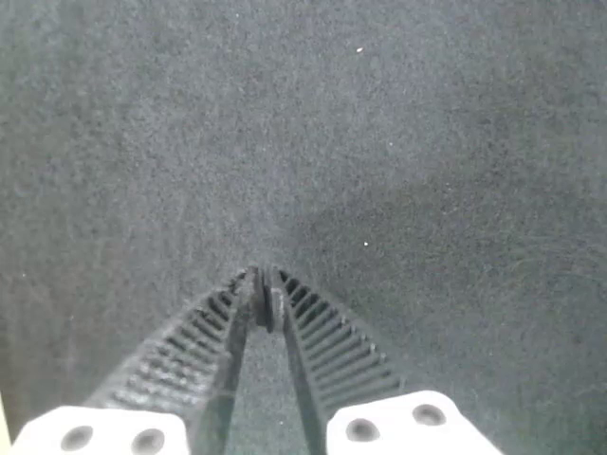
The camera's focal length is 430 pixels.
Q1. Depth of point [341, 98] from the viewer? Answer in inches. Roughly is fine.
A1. 6

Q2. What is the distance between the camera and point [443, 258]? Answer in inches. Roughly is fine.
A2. 6

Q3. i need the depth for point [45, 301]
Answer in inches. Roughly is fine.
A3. 6

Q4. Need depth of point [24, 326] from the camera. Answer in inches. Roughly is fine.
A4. 6

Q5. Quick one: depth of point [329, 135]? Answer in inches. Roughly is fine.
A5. 6

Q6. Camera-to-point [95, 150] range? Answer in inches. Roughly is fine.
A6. 6

